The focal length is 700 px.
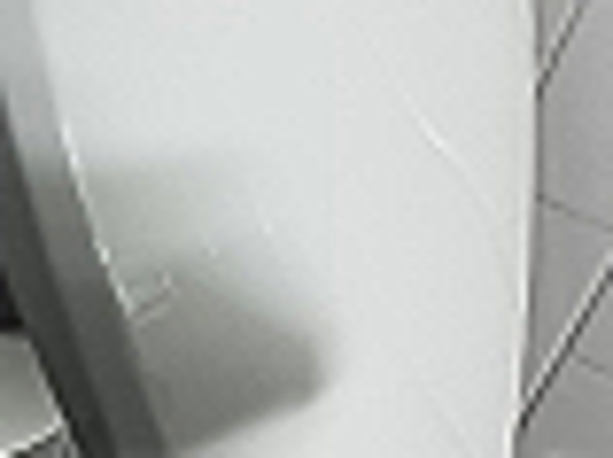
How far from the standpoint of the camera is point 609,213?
422 mm

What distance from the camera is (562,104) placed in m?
0.422

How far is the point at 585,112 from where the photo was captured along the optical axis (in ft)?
1.373

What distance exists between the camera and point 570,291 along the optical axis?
43.6 centimetres

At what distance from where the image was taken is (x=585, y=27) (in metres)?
0.413

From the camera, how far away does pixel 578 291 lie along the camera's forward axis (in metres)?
0.435

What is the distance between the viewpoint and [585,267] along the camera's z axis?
16.96 inches

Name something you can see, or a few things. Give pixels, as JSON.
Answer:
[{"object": "lid", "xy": [298, 128]}]

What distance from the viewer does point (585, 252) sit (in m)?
0.429
